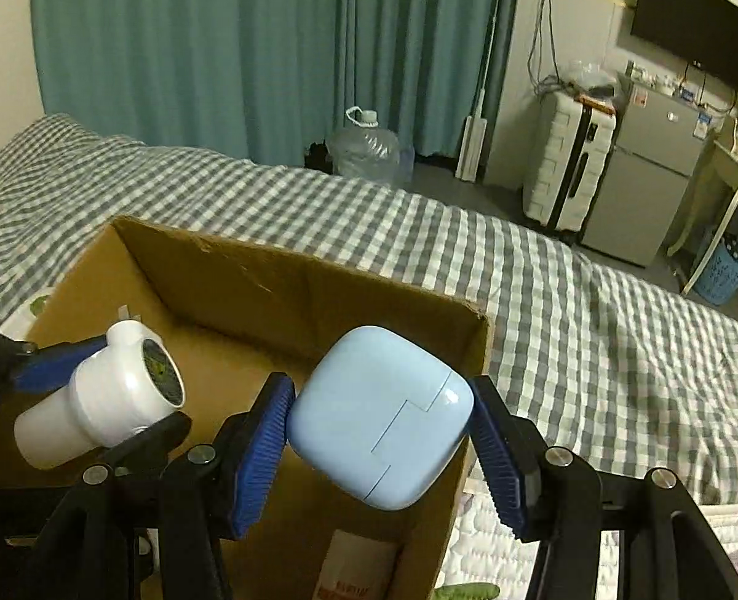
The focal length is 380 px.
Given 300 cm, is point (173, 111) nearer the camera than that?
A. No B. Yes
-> B
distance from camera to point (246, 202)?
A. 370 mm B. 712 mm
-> A
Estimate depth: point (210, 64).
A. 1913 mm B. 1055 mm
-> B
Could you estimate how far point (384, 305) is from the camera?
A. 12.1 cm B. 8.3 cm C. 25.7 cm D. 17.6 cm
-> D
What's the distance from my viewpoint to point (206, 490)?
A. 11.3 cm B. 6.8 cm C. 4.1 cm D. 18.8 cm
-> B
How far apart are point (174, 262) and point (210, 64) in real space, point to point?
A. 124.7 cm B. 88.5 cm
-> A
